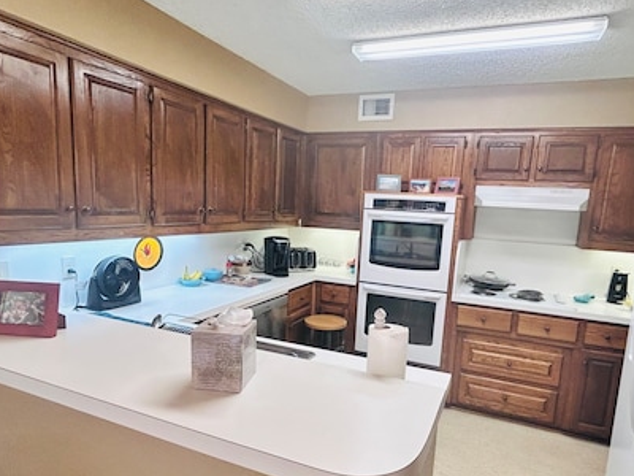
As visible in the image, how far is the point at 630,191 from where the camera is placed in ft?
9.14

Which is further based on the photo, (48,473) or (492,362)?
(492,362)

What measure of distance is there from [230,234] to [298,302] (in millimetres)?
812

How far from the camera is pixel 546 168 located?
3006mm

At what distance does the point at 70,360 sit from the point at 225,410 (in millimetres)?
538

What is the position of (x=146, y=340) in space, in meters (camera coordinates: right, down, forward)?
(-0.54, 0.34, 1.28)

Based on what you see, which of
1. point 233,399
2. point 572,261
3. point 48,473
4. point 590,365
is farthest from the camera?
point 572,261

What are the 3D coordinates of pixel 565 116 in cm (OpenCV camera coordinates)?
(184, -87, 296)

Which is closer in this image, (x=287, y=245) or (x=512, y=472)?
(x=512, y=472)

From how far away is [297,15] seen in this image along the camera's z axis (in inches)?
87.3

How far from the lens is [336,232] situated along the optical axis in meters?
3.96

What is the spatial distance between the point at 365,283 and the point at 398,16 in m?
1.88

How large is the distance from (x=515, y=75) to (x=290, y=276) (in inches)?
89.2

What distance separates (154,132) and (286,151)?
4.49 ft

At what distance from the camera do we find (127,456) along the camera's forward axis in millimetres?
1079

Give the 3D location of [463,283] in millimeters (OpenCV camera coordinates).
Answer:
(1267, 407, 3346)

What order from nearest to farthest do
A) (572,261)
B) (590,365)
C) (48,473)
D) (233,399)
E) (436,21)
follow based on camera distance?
(233,399)
(48,473)
(436,21)
(590,365)
(572,261)

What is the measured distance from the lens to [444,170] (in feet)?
10.9

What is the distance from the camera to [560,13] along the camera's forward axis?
2.01 m

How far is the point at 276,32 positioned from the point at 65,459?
228 cm

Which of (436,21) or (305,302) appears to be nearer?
(436,21)

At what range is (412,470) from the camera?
26.0 inches

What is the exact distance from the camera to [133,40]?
213 cm
